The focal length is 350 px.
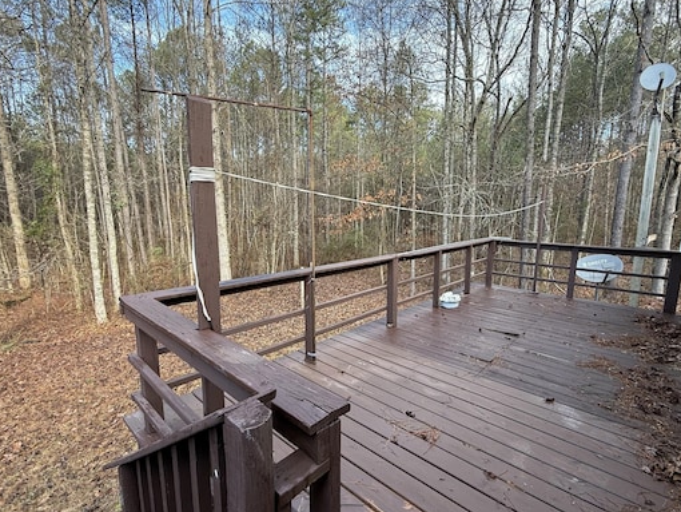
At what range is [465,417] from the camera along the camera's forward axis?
7.21 ft

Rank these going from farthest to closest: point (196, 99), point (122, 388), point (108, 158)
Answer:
point (108, 158), point (122, 388), point (196, 99)

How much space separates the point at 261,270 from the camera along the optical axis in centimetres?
1127

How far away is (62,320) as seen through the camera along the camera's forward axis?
773cm

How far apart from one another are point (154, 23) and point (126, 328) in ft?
25.9

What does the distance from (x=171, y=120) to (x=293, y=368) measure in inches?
435

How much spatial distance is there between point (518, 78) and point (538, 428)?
891 centimetres

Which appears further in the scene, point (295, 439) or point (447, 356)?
point (447, 356)

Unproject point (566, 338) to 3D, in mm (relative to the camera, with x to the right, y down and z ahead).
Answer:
(2268, 827, 3395)

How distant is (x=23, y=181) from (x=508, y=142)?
1305 cm

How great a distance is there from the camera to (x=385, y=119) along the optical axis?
987 cm

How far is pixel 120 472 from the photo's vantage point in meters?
1.34

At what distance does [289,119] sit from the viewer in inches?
414

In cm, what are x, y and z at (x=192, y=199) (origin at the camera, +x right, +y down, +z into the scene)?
(-58, -22, 146)

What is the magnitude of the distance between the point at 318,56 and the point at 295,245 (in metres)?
5.22

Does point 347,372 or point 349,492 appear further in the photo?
point 347,372

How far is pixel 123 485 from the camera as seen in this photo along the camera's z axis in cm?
136

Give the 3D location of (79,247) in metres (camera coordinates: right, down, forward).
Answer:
(-6.47, -0.20, 9.33)

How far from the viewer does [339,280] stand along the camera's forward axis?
11685 millimetres

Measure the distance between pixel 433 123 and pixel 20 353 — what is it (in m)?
9.99

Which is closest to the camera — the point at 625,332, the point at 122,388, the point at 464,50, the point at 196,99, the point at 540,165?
the point at 196,99

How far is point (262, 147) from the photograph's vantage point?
438 inches

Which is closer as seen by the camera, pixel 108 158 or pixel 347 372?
pixel 347 372
